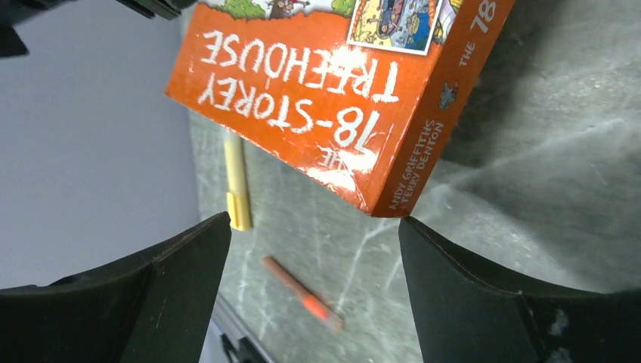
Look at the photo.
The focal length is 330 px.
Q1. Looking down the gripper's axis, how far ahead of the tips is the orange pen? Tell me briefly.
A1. 0.020 m or so.

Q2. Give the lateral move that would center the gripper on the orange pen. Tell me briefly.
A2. 0.008 m left to line up with the orange pen.

